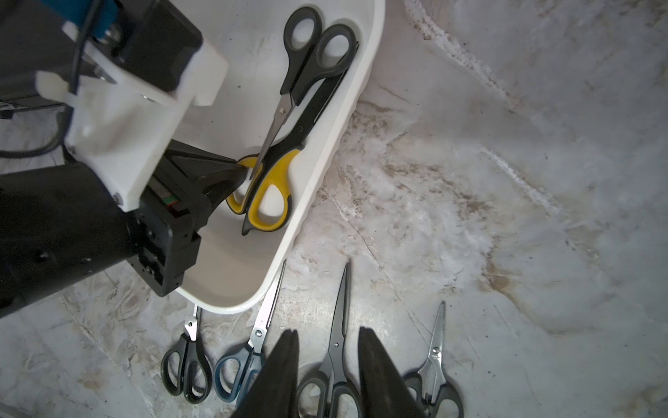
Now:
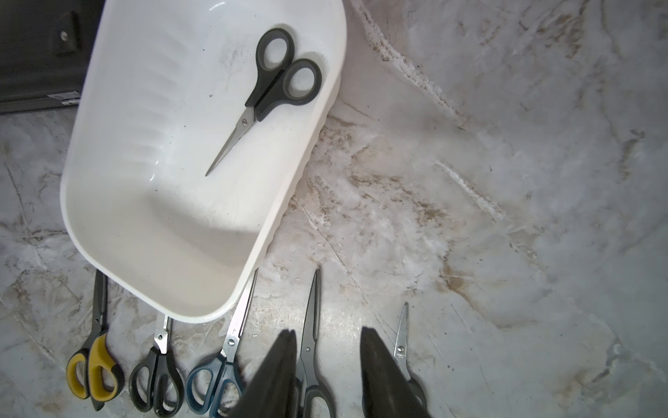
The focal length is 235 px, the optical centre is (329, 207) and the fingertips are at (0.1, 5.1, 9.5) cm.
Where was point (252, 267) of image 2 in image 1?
[281, 260]
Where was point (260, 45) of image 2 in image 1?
[287, 28]
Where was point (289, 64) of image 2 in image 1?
[319, 36]
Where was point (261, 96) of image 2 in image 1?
[295, 79]
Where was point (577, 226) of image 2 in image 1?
[651, 223]
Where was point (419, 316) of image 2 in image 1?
[458, 316]
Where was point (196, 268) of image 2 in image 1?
[224, 258]
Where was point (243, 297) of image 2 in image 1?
[271, 289]
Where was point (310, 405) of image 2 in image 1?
[338, 401]
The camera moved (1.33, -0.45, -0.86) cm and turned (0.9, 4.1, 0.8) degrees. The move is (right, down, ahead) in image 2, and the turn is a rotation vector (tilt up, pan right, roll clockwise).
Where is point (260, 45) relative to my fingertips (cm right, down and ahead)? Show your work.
In image 1: (287, 28)
Lens distortion: small
With the camera's turn undone = (287, 28) rotated by (-0.9, -4.1, -0.8) degrees = (267, 32)
Shift in y = 32 - 45 = -13 px
Pixels from centre = 32 - 207 = -175 px
Depth = (focal length · move down - pixels from centre · move ahead) / shift = (235 · (-0.45) - (-175) · (-0.86)) / (-13) = (-105.75 - 150.5) / (-13) = -256.25 / (-13) = 19.7 cm
Right of the camera ≈ -5.8 cm
Down from the camera ≈ -12.7 cm
Offset = (right, down, depth) - fingertips = (-5.8, -12.7, 19.7) - (0.1, 5.1, 9.5) = (-5.9, -17.8, 10.2) cm
Is that point where the fingertips would close? no
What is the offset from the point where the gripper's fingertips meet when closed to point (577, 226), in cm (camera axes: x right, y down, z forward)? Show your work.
In image 1: (651, 223)
Lens distortion: small
With the camera's turn undone = (651, 223) rotated by (-0.9, -4.1, -0.8) degrees = (607, 221)
Shift in x = 607 - 577 = 30 px
Pixels from centre = 607 - 329 = 278 px
Depth = (focal length · move right - pixels from centre · move ahead) / shift = (235 · 1.33 - 278 · (-0.86)) / 30 = (312.55 - (-239.08)) / 30 = 551.63 / 30 = 18.4 cm
Right of the camera = (x - centre x) · depth / focal length = (577 - 329) · 18.4 / 235 = 19.4 cm
Down from the camera = (y - centre y) · depth / focal length = (226 - 207) · 18.4 / 235 = 1.5 cm
Offset = (right, down, depth) - fingertips = (19.4, 1.5, 18.4) - (0.1, 5.1, 9.5) = (19.3, -3.6, 8.9) cm
Is that point where the fingertips would close? no
